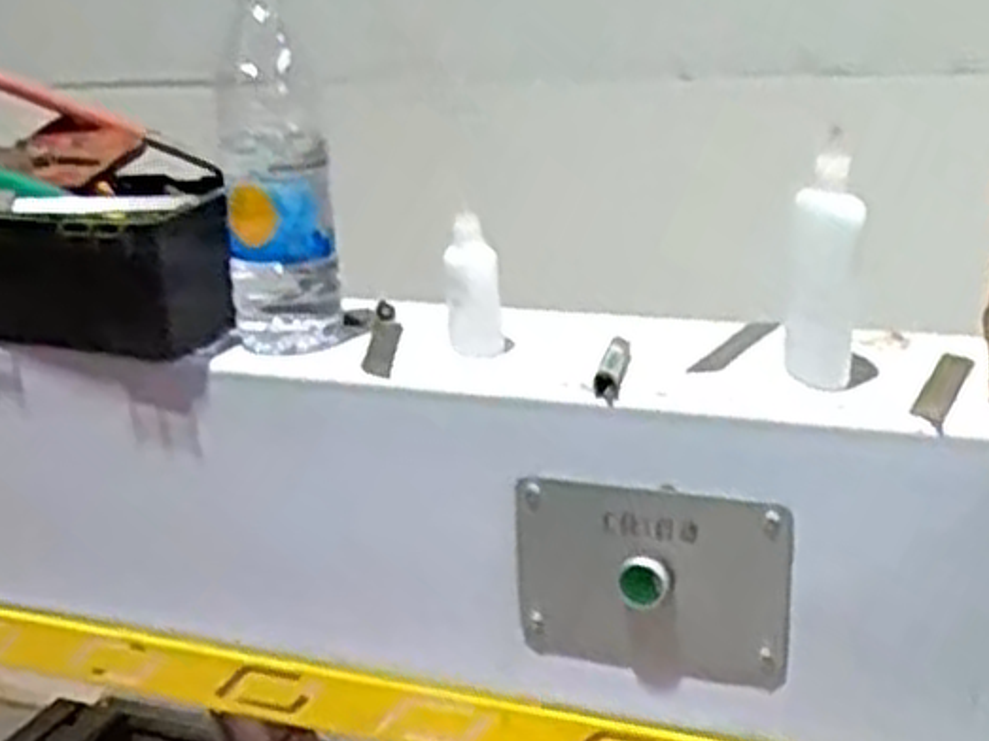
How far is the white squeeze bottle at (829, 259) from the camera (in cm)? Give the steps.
Edges: (836, 127), (809, 387)
True span ≈ 13.3 cm
Span in pixels = √((836 - 809)² + (387 - 127)²) = 261 px
Focal length ≈ 1360 px
Distance from the camera = focal length × true span / span in pixels = 1360 × 13.3 / 261 = 69.3 cm
